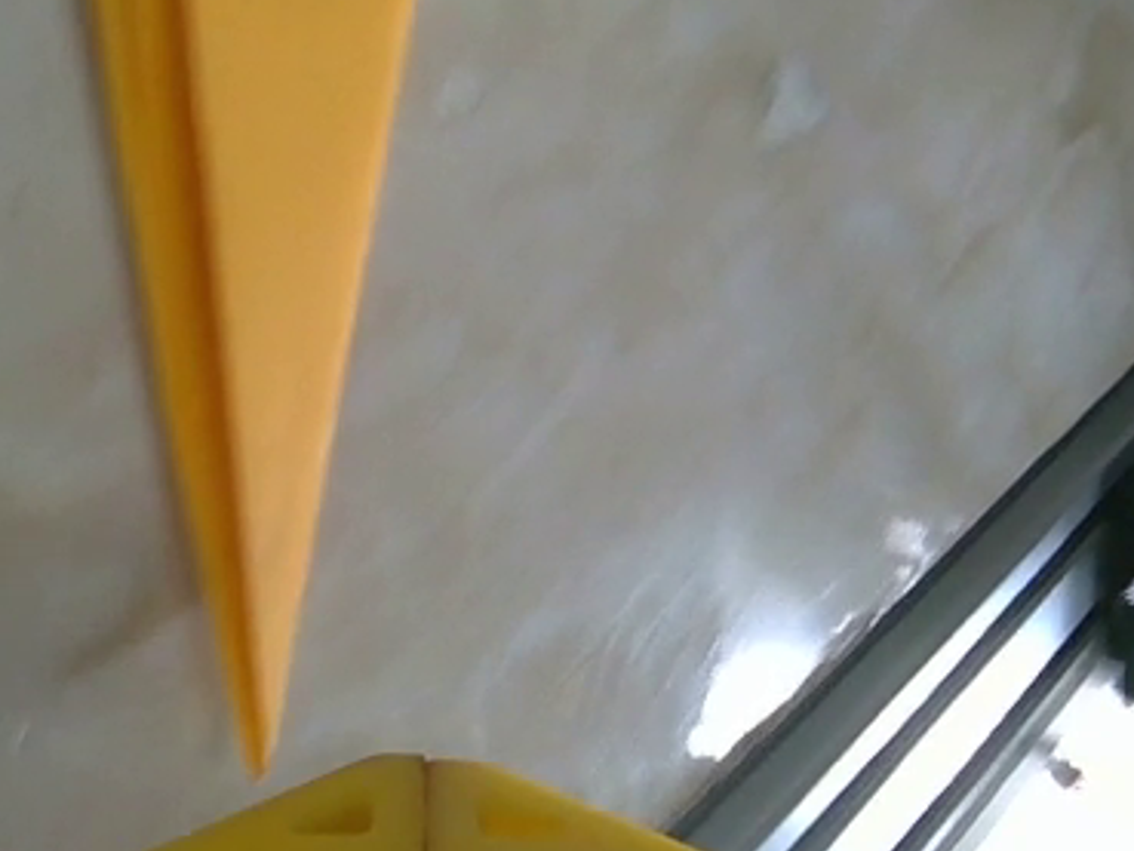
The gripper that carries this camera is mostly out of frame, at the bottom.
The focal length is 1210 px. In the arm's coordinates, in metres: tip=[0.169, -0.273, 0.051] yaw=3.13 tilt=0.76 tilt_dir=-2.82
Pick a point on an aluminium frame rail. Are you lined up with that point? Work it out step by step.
Aluminium frame rail: at (1055, 551)
Where the gripper would land, going straight down: (163, 648)
Error right in the picture ≈ 0.225 m
Error up in the picture ≈ -0.044 m (as if seen from straight overhead; perspective puts the point's pixel above the landing spot)
Picture right, in the arm's axes = (cos(yaw), sin(yaw)) = (cos(3.13), sin(3.13)) = (-1.000, 0.012)
Picture up, in the arm's axes = (-sin(yaw), cos(yaw)) = (-0.012, -1.000)
Move = error right * picture right + error up * picture up = 0.225 * (-1.000, 0.012) + (-0.044) * (-0.012, -1.000) = (-0.224, 0.047) m
New position = tip + move = (0.169, -0.273) + (-0.224, 0.047) = (-0.055, -0.226) m
Distance to move = sqrt((-0.224)^2 + 0.047^2) = 0.229 m
Lined up (within 0.02 m)? 0.229 >= 0.02, so no
